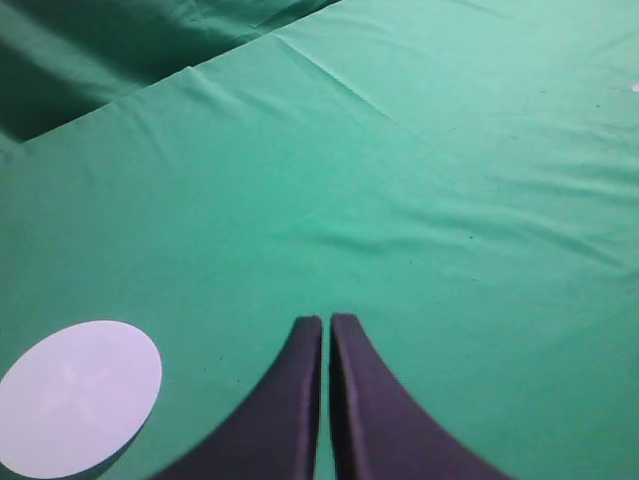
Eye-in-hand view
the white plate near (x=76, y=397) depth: 0.331 metres
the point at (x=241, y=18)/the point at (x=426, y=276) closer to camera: the point at (x=426, y=276)
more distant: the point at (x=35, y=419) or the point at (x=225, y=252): the point at (x=225, y=252)
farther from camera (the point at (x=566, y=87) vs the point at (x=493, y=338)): the point at (x=566, y=87)
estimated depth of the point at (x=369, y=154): 0.447 metres
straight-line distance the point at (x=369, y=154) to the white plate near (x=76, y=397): 0.297 metres
